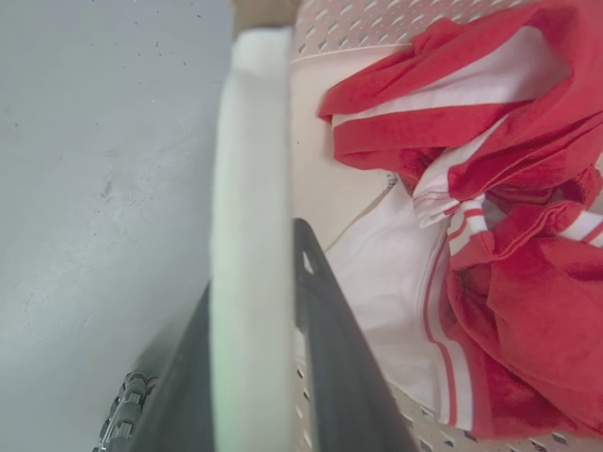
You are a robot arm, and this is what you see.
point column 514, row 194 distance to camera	198 mm
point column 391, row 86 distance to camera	181 mm
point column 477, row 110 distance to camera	169 mm
